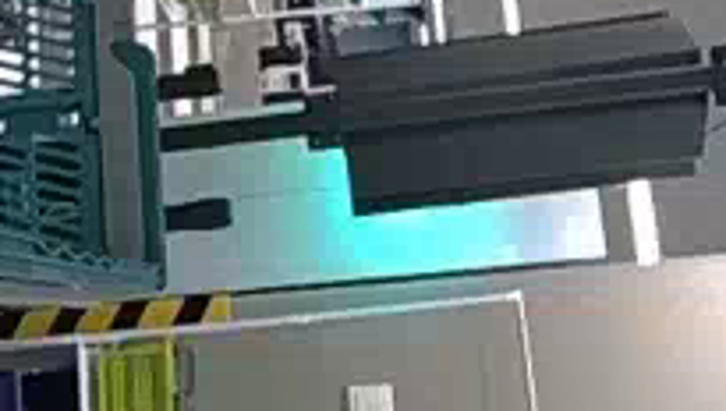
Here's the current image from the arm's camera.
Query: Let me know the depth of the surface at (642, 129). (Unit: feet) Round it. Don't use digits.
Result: five feet
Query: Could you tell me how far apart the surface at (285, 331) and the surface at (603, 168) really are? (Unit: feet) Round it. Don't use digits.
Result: three feet
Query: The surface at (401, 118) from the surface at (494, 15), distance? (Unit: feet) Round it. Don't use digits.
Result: eighteen feet
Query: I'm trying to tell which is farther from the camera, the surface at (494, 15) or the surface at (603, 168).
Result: the surface at (494, 15)
